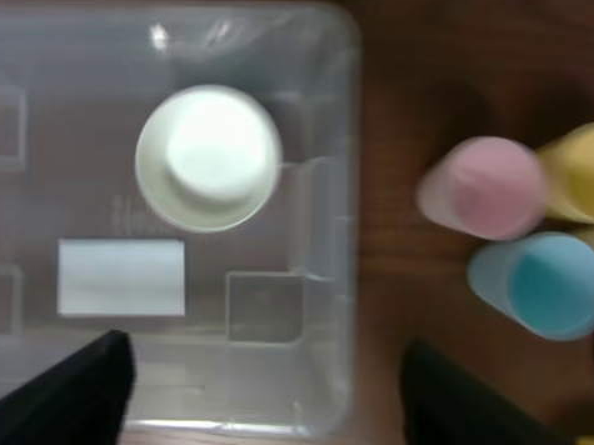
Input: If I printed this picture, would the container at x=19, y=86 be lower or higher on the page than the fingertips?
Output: higher
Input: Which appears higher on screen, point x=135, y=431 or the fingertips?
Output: the fingertips
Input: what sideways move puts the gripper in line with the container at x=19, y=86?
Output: 250 mm left
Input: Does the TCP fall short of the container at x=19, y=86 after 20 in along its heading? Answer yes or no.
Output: no
